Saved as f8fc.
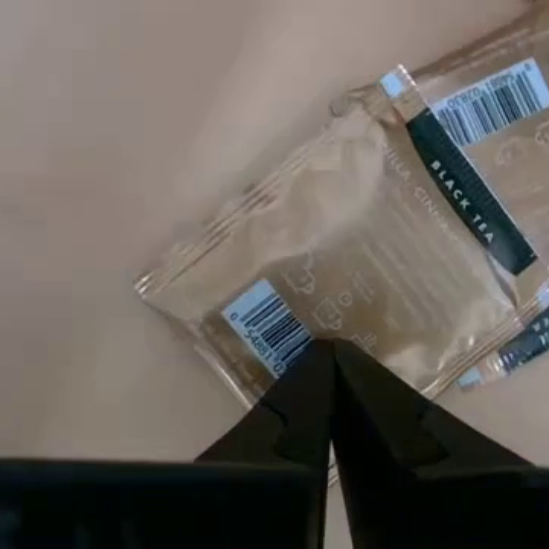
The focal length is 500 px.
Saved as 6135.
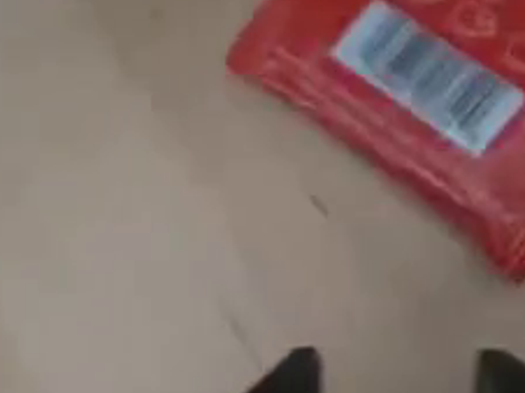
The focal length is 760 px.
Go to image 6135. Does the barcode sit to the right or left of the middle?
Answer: Right.
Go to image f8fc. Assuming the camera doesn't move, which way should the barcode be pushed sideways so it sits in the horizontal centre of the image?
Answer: Left.
